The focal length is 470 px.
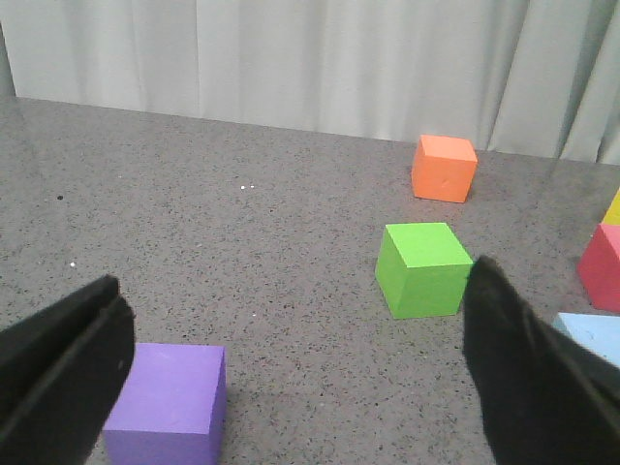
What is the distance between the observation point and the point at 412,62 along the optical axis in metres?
0.663

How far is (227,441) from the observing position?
32.2 cm

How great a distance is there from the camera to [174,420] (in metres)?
0.268

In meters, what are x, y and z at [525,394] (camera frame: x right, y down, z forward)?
(0.036, 0.031, 0.081)

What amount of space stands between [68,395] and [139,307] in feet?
1.171

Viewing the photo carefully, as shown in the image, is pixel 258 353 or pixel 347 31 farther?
pixel 347 31

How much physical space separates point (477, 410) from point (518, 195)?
0.347 m

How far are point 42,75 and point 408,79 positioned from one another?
0.544 metres

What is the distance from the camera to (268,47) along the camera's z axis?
66.9cm

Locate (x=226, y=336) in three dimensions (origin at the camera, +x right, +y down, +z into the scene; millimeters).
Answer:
(-70, 104, 393)

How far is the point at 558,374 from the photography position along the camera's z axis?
0.073 m

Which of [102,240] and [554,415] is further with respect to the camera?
[102,240]

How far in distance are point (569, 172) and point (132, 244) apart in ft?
1.946

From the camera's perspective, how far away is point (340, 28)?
0.650 metres

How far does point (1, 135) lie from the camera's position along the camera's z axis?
2.097 ft

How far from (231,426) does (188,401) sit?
67 millimetres

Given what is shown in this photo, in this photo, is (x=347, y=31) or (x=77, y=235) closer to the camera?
(x=77, y=235)

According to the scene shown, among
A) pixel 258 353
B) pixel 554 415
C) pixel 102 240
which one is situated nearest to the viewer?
pixel 554 415

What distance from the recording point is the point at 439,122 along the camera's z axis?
70.9cm

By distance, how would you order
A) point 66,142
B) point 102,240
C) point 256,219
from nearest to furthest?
point 102,240 → point 256,219 → point 66,142

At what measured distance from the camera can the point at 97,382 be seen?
0.084 m

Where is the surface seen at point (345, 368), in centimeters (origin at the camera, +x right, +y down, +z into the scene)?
(2.7, 12.5, 37.7)

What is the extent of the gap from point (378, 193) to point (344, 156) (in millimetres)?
98
